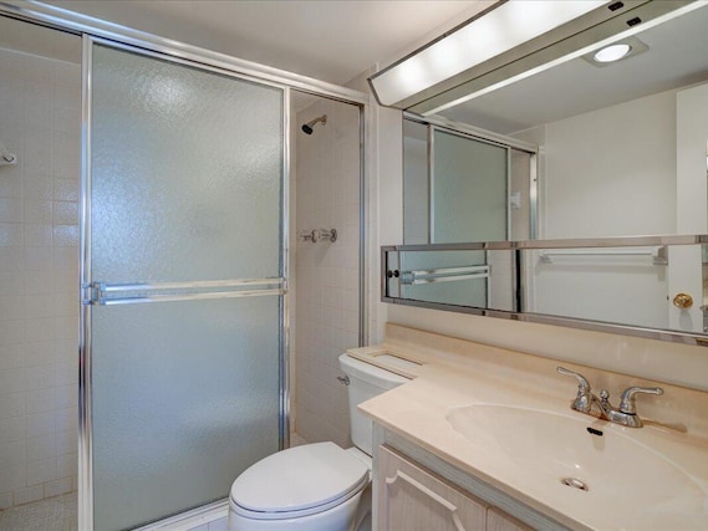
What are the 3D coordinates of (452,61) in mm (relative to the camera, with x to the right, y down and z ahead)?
(365, -759, 1397)

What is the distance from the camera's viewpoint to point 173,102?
4.71 ft

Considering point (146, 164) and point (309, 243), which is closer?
point (146, 164)

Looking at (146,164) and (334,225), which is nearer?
(146,164)

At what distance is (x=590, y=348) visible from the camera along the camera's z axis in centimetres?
111

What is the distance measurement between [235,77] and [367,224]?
877mm

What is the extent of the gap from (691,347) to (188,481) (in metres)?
1.75

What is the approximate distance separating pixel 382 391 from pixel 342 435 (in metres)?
0.83

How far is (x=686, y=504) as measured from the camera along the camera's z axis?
2.24 ft

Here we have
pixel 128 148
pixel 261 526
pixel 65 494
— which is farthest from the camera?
pixel 65 494

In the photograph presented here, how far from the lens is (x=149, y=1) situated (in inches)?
56.2

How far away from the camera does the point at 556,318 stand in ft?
3.83

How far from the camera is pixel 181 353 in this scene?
1480 millimetres

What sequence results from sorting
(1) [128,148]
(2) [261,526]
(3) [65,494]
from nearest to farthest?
(2) [261,526]
(1) [128,148]
(3) [65,494]

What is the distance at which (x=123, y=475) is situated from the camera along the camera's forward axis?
1.38 metres

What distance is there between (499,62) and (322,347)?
1.69 metres

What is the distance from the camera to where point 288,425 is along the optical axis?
1743 mm

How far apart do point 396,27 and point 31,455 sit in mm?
2683

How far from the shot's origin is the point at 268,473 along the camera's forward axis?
4.38ft

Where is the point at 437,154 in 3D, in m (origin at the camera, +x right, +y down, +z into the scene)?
(0.38, -0.50, 1.71)

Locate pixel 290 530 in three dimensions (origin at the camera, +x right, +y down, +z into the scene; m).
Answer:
(-0.19, 0.80, 1.14)

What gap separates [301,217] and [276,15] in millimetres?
1206

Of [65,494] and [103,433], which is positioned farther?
[65,494]
